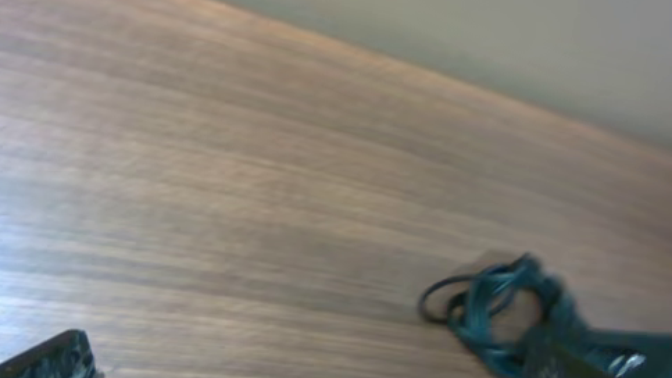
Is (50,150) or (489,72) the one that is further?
(489,72)

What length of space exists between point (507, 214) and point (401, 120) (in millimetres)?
113

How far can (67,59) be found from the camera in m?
0.290

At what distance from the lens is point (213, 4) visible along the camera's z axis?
35.4cm

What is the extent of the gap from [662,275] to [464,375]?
23.2 cm

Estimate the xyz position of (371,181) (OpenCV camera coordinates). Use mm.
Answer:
(26, -5, 333)

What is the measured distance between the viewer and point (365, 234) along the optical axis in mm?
312

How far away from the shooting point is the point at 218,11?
0.353 meters

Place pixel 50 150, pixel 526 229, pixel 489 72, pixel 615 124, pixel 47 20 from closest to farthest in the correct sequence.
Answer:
1. pixel 50 150
2. pixel 47 20
3. pixel 526 229
4. pixel 489 72
5. pixel 615 124

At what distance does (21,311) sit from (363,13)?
316mm

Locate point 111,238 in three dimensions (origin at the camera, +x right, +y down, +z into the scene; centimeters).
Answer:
(-12.9, 2.8, 25.1)

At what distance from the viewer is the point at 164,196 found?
273 mm

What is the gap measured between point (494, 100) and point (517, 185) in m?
0.087

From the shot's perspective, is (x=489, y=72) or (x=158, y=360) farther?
(x=489, y=72)

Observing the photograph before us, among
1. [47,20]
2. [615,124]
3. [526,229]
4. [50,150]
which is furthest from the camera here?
[615,124]

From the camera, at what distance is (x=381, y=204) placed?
32.7cm

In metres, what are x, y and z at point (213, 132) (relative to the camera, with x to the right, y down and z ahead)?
(-0.084, -0.038, 0.305)

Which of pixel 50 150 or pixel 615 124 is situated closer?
pixel 50 150

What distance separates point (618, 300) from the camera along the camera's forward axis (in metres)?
0.368

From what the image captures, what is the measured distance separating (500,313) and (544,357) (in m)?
0.252

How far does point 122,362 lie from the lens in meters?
0.226

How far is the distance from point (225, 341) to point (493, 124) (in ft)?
0.963

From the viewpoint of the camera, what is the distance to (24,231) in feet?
0.776
